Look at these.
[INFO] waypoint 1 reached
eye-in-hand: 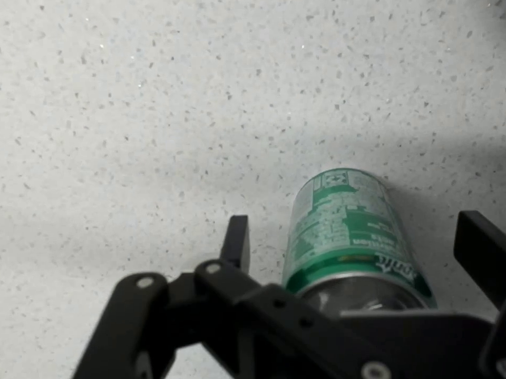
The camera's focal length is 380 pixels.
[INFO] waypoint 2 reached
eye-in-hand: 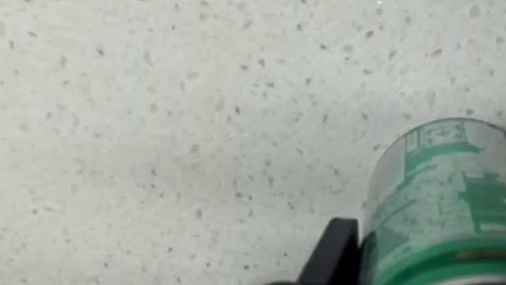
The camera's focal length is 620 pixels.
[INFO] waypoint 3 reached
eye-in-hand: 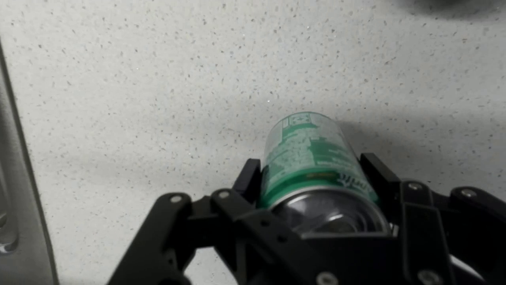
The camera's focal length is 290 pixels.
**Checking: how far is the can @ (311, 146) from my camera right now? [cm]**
14.6

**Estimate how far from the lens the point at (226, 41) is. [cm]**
24.0

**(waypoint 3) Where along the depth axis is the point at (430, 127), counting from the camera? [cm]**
25.2

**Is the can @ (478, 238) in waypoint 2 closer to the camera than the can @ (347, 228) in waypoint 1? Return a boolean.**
true

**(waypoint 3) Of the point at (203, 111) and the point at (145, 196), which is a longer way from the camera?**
point at (145, 196)

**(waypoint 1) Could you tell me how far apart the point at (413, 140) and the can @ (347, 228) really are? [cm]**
8.7

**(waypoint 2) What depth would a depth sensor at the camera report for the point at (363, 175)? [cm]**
21.0

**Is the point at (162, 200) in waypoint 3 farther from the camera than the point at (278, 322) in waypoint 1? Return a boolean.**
true

